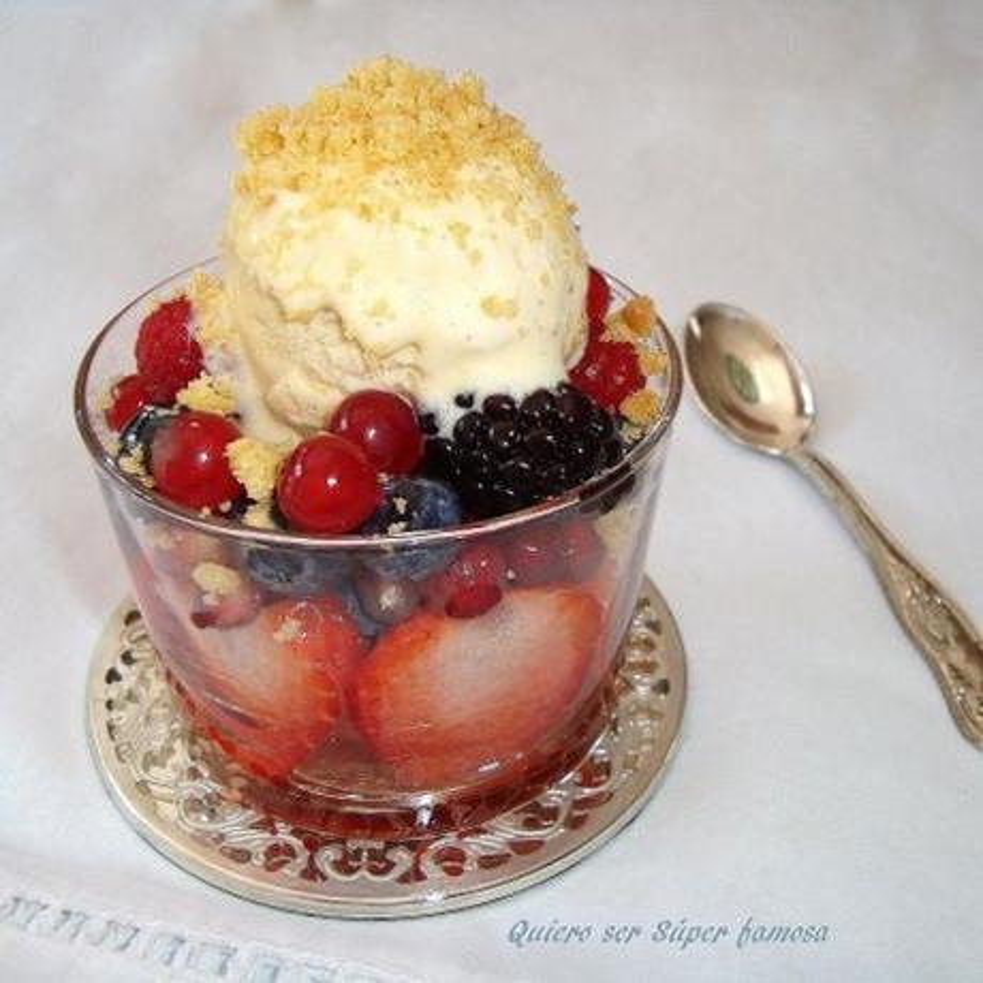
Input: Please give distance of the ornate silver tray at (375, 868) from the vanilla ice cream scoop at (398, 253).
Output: It comes to 9.1cm.
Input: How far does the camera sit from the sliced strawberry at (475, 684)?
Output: Roughly 29.6cm from the viewpoint.
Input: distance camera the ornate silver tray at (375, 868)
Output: Roughly 30.6cm from the viewpoint.
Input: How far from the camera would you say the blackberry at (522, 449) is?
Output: The blackberry at (522, 449) sits about 28.8cm away.
